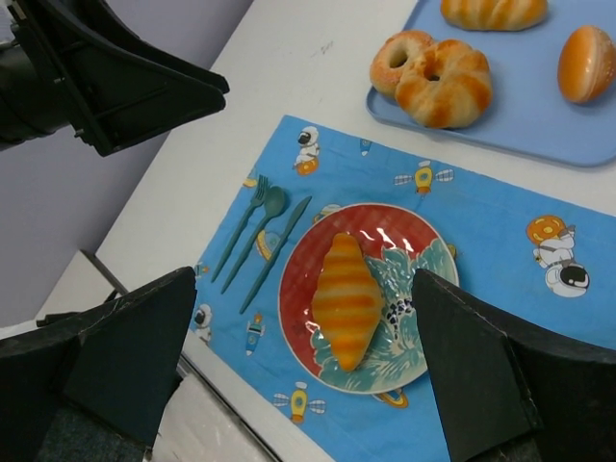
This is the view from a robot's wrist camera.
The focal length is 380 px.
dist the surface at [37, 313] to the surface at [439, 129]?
821 mm
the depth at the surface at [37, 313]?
751 mm
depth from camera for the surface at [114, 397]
92 mm
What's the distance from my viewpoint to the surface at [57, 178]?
680 mm
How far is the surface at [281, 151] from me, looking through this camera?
590 mm
